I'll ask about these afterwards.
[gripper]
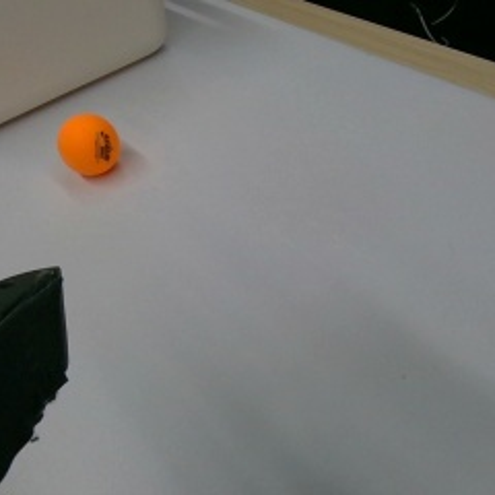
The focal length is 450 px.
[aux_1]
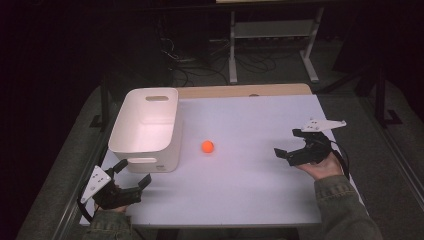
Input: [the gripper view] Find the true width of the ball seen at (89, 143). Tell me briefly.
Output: 3.9 cm
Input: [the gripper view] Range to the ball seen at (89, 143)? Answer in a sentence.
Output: It's roughly 28.5 cm from the lens.
